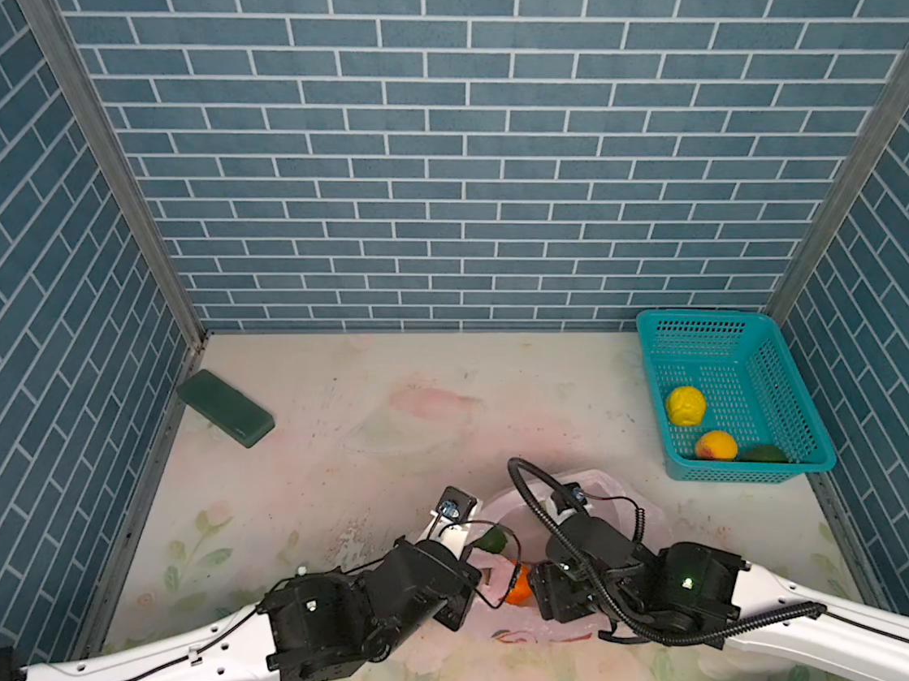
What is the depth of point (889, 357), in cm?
92.5
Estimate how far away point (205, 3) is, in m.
0.807
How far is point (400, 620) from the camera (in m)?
0.531
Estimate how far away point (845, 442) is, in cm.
103.2
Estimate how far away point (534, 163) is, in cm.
99.3
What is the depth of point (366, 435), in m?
1.086
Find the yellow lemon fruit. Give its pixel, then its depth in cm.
(686, 404), 105.5 cm
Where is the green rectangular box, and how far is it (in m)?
(244, 420), 1.101 m
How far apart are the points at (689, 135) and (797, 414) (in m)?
0.498
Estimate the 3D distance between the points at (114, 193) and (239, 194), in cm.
19.6
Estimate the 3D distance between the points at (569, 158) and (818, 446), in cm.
61.5
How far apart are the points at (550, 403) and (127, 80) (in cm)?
85.7
